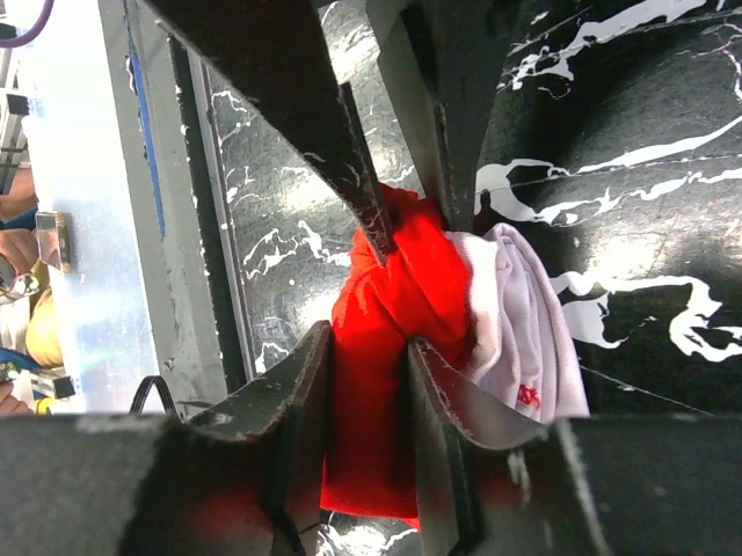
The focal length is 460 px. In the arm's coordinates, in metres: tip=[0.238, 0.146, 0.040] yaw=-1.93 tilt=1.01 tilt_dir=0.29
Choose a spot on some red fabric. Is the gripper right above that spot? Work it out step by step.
Red fabric: at (402, 300)
Where the gripper would land: (434, 324)
Offset right in the picture: about 0.021 m, ignoring height (the point only appears left of the landing spot because of the viewpoint)
Offset up in the picture: about 0.018 m
Picture right, in the arm's axes = (cos(yaw), sin(yaw)) = (cos(-1.93), sin(-1.93)) = (-0.352, -0.936)
Picture up, in the arm's axes = (-sin(yaw), cos(yaw)) = (0.936, -0.352)
Move = offset right * picture right + offset up * picture up = 0.021 * (-0.352, -0.936) + 0.018 * (0.936, -0.352) = (0.009, -0.026) m
Target = tip + move = (0.238, 0.146) + (0.009, -0.026) = (0.247, 0.120) m
Distance to move = sqrt(0.009^2 + (-0.026)^2) = 0.028 m
Lined up (within 0.02 m)? 0.028 >= 0.02, so no
